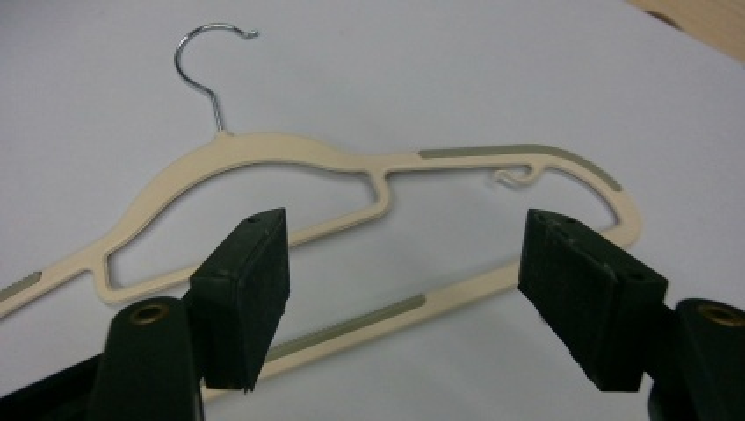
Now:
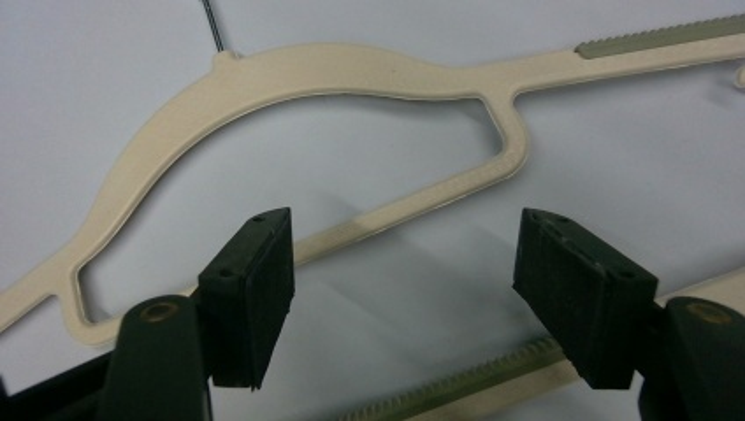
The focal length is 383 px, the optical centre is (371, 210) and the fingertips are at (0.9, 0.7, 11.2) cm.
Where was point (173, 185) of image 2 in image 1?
[179, 206]
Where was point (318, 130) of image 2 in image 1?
[276, 182]
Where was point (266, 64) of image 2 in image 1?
[248, 140]
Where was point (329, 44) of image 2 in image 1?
[287, 134]
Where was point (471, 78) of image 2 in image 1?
[364, 161]
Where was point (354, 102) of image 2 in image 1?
[297, 169]
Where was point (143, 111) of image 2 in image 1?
[164, 159]
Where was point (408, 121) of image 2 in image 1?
[328, 182]
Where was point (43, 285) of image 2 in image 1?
[80, 263]
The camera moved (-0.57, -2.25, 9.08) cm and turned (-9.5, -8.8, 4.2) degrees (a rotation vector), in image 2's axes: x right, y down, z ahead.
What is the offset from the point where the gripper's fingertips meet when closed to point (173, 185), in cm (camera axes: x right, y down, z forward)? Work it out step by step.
In image 1: (179, 206)
Lens distortion: small
Corrected for the turn = (179, 206) rotated by (9.5, 8.8, -4.2) degrees = (244, 155)
Disparity in x = 244 - 173 = 71 px
Pixels from centre = 244 - 371 = -127 px
Depth = (focal length * move right - pixels from centre * move ahead) / disparity = (383 * (-0.57) - (-127) * 9.08) / 71 = (-218.31 - (-1153.16)) / 71 = 934.85 / 71 = 13.2 cm
Right of the camera = (x - centre x) * depth / focal length = (173 - 371) * 13.2 / 383 = -6.8 cm
Down from the camera = (y - centre y) * depth / focal length = (185 - 210) * 13.2 / 383 = -0.9 cm
From the fingertips = (right, down, depth) - fingertips = (-6.8, -0.9, 13.2) - (0.9, 0.7, 11.2) = (-7.7, -1.6, 2.0) cm
Between the fingers? no
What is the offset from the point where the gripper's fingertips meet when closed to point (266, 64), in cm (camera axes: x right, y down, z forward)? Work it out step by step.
In image 1: (248, 140)
Lens distortion: small
Corrected for the turn = (248, 140) rotated by (9.5, 8.8, -4.2) degrees = (300, 83)
Disparity in x = 300 - 266 = 34 px
Pixels from centre = 300 - 371 = -71 px
Depth = (focal length * move right - pixels from centre * move ahead) / disparity = (383 * (-0.57) - (-71) * 9.08) / 34 = (-218.31 - (-644.68)) / 34 = 426.37 / 34 = 12.5 cm
Right of the camera = (x - centre x) * depth / focal length = (266 - 371) * 12.5 / 383 = -3.4 cm
Down from the camera = (y - centre y) * depth / focal length = (64 - 210) * 12.5 / 383 = -4.8 cm
From the fingertips = (right, down, depth) - fingertips = (-3.4, -4.8, 12.5) - (0.9, 0.7, 11.2) = (-4.3, -5.5, 1.3) cm
Between the fingers? no
